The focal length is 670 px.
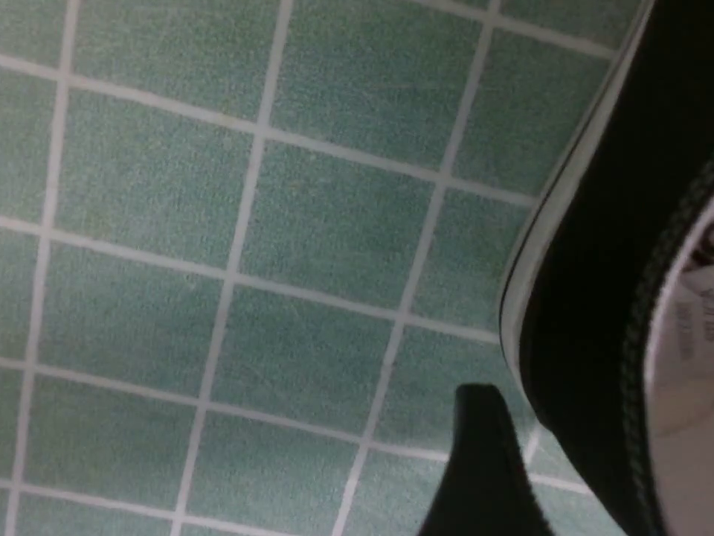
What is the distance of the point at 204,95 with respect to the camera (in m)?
0.169

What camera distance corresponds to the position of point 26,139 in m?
0.170

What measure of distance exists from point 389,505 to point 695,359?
98mm

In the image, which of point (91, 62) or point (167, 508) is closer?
point (91, 62)

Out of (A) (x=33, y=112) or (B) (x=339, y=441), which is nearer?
(A) (x=33, y=112)

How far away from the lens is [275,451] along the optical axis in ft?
0.661

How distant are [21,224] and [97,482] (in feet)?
0.264

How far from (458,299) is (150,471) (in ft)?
0.345

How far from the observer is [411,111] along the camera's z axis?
17.3cm

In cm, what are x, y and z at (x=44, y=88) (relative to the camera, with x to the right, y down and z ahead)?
(-7.7, -4.4, 16.7)

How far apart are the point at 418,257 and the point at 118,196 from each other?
0.266 feet

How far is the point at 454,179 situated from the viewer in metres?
0.179

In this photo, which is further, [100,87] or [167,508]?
[167,508]

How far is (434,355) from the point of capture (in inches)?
7.64

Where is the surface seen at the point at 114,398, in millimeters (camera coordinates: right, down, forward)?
(-70, 38, 193)

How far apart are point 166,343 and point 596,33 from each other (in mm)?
140

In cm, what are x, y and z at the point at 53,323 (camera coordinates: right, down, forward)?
(-8.4, 1.5, 18.6)

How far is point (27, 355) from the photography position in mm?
188

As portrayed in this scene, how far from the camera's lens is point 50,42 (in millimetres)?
164

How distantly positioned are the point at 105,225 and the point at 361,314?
73mm

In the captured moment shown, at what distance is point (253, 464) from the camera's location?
0.202 meters
